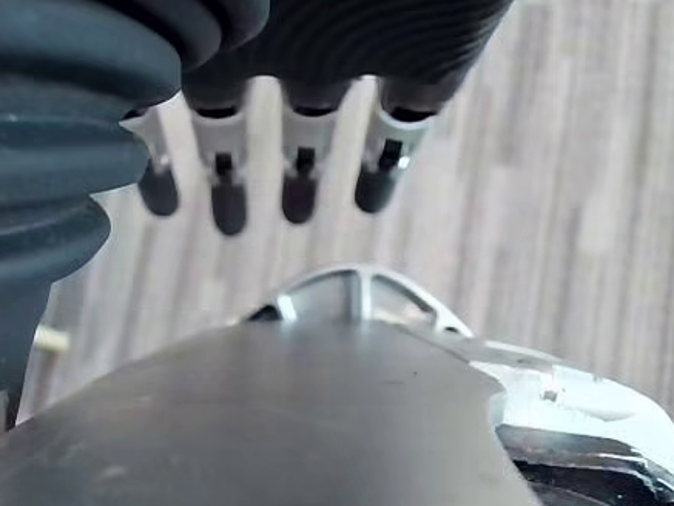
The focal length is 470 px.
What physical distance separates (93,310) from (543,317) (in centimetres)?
66.7

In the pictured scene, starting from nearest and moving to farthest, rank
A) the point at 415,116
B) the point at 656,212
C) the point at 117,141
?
the point at 117,141 → the point at 415,116 → the point at 656,212

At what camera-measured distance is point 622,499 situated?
0.09 m

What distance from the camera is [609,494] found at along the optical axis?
0.09 metres

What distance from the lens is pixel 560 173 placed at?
2.080 ft

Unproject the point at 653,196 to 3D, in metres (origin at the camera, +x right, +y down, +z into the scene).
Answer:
(0.387, -0.067, 0.599)

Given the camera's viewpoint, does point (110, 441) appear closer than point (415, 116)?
Yes

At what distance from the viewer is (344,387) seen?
104 mm

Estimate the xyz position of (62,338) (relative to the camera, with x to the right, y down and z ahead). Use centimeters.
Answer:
(-44.6, 13.9, 72.9)

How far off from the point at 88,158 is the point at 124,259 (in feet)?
2.39

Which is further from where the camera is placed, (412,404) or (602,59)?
(602,59)

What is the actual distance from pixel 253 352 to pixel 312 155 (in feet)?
0.30

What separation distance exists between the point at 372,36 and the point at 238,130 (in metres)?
0.07

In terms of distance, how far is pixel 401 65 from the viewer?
0.12 m

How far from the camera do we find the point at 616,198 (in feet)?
2.00

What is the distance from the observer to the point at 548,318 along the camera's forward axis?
581 mm

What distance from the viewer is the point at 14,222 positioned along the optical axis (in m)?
0.08

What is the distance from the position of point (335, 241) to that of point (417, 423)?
1.949 feet

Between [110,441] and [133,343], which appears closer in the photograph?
[110,441]

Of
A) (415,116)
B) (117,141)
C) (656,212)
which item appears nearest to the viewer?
(117,141)

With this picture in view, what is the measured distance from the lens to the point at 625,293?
1.873ft

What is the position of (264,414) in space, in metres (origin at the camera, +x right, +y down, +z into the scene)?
(-0.015, 0.033, 0.093)

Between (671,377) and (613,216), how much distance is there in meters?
0.20
